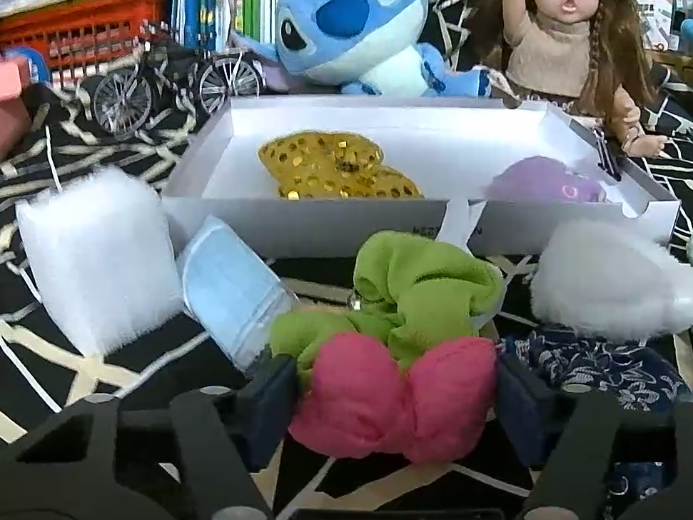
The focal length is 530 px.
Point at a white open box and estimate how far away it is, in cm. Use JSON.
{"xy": [330, 222], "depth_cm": 26.8}
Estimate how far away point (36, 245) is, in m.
0.18
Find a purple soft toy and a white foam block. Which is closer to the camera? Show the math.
Purple soft toy: at (544, 183), depth ≈ 30.2 cm
White foam block: at (94, 265), depth ≈ 18.8 cm
Comparison: 18.8 < 30.2
Answer: white foam block
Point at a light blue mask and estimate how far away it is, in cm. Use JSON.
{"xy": [237, 293], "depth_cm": 21.4}
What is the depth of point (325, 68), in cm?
45.8
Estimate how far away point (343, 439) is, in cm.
13.9
